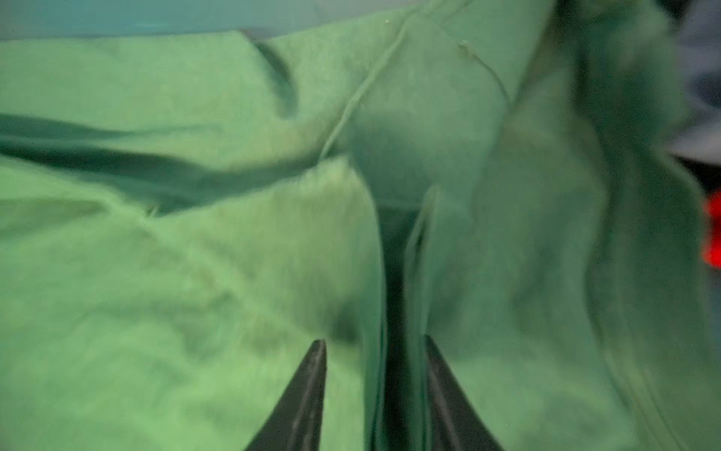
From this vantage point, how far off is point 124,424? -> ~0.113 m.
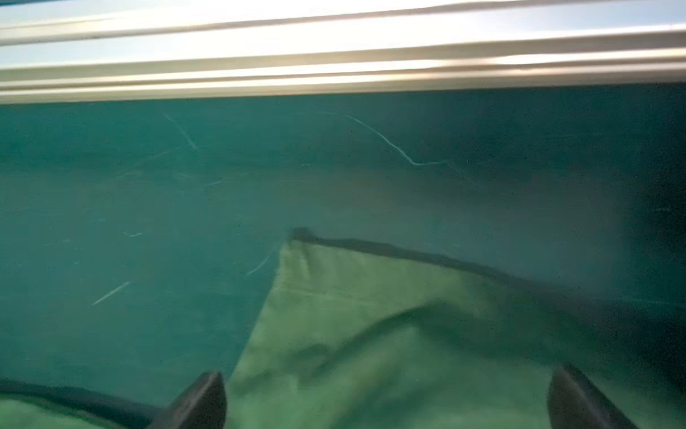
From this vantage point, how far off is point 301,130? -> ~0.220 m.
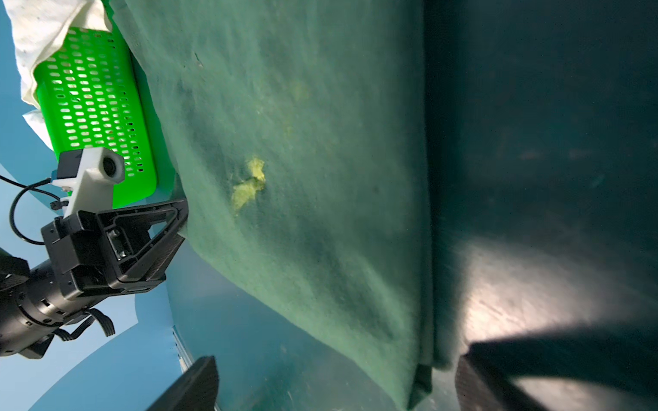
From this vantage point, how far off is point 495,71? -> ~0.067 m.
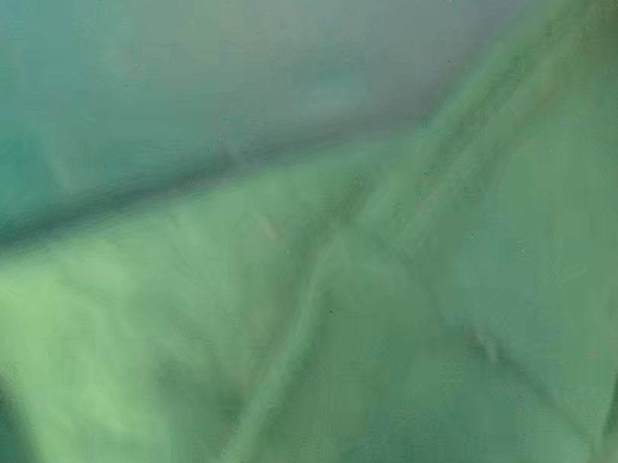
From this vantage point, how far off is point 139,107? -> ~0.100 m.
